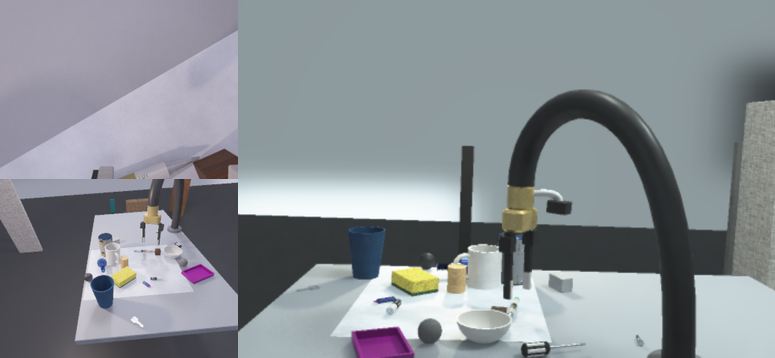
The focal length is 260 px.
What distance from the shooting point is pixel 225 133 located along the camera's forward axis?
0.201m

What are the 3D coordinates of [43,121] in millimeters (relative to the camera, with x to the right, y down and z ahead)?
(-57, 25, 196)

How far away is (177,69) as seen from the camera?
198mm

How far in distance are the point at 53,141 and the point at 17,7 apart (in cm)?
10.4

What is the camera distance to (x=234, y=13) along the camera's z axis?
0.197 meters

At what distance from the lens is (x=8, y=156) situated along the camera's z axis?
0.645 ft

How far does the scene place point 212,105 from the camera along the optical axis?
0.199 meters

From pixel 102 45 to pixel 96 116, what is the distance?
0.055m

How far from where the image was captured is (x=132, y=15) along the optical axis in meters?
0.195

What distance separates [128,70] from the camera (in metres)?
0.197

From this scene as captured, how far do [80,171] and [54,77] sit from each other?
75 millimetres

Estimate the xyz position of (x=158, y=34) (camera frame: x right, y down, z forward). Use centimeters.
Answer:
(3.0, -4.2, 19.6)

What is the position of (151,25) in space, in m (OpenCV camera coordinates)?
(0.025, -0.049, 0.196)

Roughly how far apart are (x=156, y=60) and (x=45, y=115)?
9.5cm

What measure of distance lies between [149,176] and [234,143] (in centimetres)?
7.3

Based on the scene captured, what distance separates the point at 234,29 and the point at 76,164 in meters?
0.162

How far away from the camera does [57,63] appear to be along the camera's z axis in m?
0.195

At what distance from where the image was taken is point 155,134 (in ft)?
0.653
